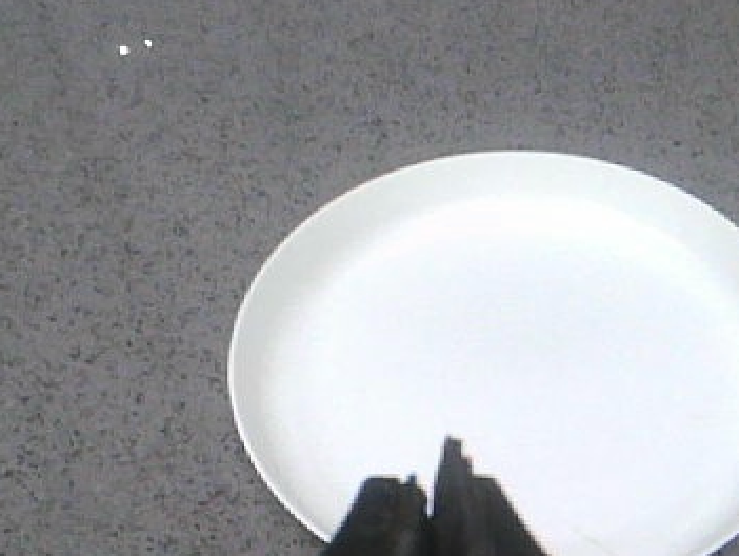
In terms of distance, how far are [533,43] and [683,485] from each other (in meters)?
0.244

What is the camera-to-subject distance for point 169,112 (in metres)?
0.465

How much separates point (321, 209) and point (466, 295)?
0.205ft

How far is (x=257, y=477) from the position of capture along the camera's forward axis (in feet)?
1.078

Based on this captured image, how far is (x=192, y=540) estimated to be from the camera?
31.4cm

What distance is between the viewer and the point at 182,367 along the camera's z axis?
0.363 m

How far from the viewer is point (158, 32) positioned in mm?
511

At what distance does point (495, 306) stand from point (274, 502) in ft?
0.348

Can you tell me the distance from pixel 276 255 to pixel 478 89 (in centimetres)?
14.4

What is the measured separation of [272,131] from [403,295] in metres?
0.116

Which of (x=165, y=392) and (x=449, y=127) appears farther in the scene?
(x=449, y=127)

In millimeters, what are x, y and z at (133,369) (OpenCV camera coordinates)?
(-82, 32, 364)

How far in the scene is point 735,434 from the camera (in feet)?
1.038

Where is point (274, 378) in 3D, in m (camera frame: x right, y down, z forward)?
(-0.031, 0.033, 0.343)

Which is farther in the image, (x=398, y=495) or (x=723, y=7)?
(x=723, y=7)

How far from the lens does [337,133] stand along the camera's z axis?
44.7cm

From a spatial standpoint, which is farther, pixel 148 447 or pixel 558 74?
pixel 558 74

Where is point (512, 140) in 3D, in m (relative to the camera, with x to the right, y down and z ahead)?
(0.060, -0.058, 0.434)

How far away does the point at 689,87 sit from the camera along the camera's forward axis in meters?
0.445

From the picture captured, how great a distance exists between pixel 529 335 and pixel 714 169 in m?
0.116

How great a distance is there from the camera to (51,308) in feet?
1.269

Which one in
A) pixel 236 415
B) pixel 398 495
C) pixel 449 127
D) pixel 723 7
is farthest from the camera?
pixel 723 7

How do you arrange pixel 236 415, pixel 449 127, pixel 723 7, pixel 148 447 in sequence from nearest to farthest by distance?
pixel 236 415
pixel 148 447
pixel 449 127
pixel 723 7
